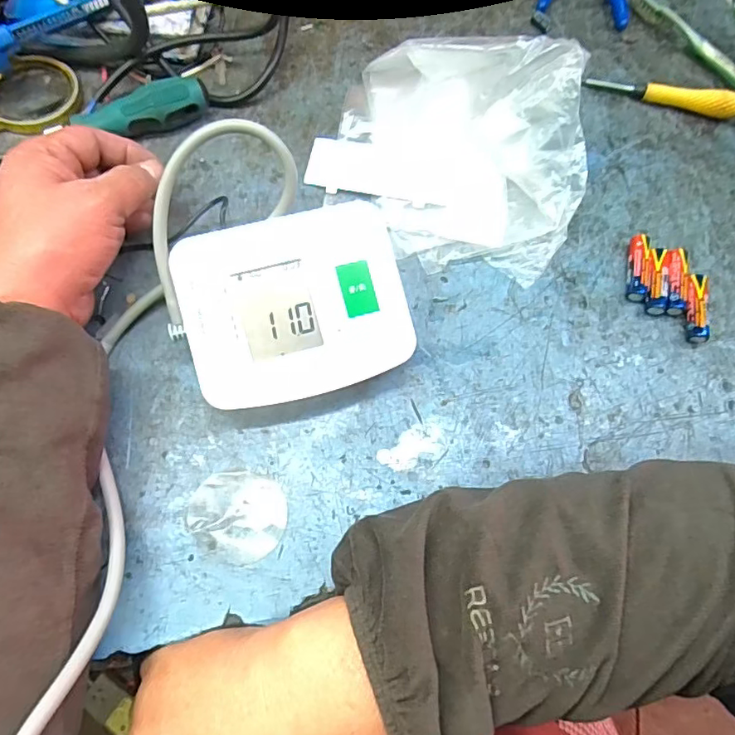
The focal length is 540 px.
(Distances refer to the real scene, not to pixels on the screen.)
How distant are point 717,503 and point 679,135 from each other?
0.336 m

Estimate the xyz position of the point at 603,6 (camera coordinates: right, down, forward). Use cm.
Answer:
(21.8, -33.4, 49.4)

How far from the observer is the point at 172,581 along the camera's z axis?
11.80 inches

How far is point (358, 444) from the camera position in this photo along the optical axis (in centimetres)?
33.4

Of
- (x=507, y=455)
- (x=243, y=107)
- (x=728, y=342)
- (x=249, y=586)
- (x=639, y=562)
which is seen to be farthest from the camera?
(x=243, y=107)

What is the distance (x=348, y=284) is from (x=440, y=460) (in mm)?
122

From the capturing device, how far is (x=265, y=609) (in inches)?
11.69

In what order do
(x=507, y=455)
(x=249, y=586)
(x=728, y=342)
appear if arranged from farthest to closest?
(x=728, y=342), (x=507, y=455), (x=249, y=586)

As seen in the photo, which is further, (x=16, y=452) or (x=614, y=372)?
(x=614, y=372)

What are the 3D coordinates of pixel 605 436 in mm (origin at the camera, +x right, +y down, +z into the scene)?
(152, 44, 343)

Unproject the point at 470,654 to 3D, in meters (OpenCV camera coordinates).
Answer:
(0.042, 0.118, 0.221)

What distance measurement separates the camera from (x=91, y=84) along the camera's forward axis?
43.6cm

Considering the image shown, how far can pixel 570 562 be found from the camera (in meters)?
0.235

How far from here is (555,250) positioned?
1.257ft

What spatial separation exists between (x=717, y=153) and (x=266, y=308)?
0.388 metres

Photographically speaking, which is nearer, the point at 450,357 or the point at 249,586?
the point at 249,586

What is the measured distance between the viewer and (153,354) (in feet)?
1.147

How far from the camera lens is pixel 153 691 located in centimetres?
26.9

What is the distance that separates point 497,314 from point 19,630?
0.315 metres

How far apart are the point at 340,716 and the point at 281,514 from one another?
0.112 meters

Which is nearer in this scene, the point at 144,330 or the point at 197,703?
the point at 197,703

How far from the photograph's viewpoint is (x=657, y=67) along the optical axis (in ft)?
1.536

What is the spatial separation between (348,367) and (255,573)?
12.9 centimetres
